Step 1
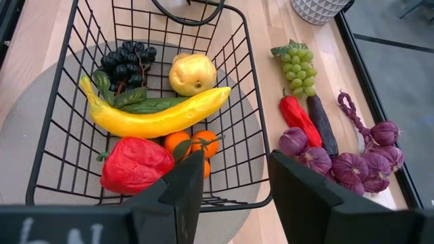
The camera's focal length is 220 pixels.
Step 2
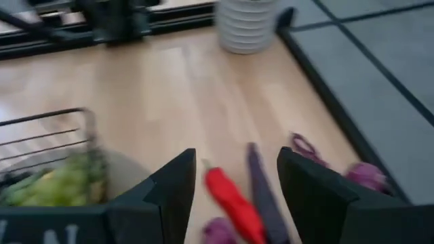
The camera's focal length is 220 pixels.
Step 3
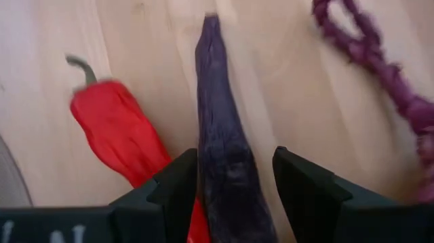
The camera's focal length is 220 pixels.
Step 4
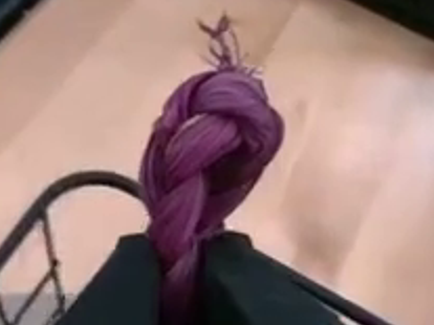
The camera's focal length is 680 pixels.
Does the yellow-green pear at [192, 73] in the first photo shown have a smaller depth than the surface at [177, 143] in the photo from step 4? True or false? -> false
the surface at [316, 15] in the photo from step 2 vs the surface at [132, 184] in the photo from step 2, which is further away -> surface at [316, 15] in the photo from step 2
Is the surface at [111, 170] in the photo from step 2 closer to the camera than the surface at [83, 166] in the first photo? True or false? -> false
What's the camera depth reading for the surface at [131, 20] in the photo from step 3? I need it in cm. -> 15.0
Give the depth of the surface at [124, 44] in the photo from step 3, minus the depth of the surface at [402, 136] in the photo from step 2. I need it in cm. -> -121.7
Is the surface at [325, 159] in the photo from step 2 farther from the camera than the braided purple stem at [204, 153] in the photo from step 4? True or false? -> true
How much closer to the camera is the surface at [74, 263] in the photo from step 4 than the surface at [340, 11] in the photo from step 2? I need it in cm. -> 178.4
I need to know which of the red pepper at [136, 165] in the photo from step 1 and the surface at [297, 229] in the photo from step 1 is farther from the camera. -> red pepper at [136, 165] in the photo from step 1
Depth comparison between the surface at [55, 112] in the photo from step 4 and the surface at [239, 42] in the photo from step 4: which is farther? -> surface at [239, 42] in the photo from step 4
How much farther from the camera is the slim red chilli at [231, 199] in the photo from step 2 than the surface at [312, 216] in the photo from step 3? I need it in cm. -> 23.1
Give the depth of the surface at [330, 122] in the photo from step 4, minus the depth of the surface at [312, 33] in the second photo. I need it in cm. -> -150.8
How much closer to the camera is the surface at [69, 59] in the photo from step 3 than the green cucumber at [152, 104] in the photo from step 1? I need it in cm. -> 16.1
